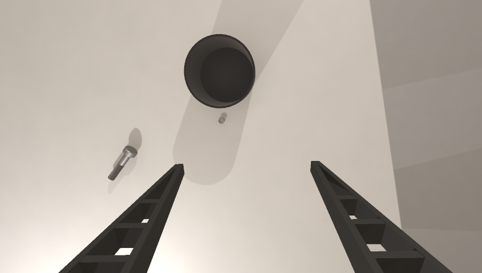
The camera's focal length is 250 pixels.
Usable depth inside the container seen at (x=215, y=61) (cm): 6.3
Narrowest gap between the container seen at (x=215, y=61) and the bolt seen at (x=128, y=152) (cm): 15.8
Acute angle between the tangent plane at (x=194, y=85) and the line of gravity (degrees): 2
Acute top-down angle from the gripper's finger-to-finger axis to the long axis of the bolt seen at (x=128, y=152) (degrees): 50
